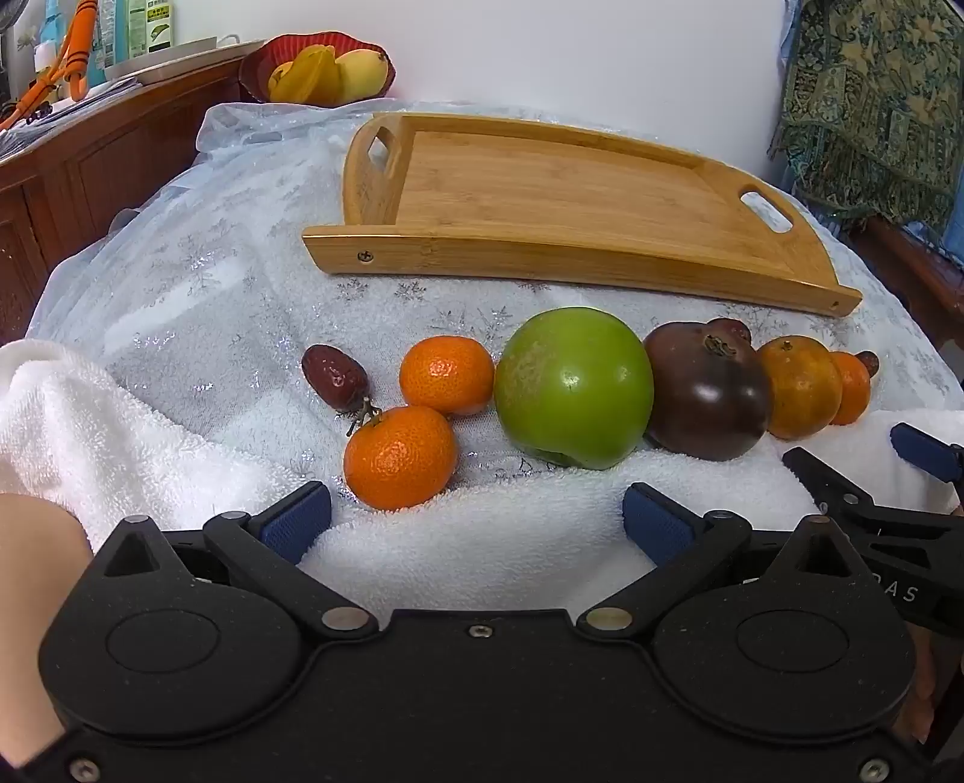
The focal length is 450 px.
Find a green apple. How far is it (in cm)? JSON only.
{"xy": [573, 376], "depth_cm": 13.8}
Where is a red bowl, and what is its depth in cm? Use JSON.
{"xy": [279, 50], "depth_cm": 47.2}
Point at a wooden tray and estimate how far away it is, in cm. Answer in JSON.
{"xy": [467, 197], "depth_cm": 28.3}
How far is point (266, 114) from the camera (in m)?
0.387
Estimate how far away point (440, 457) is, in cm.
14.2
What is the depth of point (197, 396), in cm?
17.0
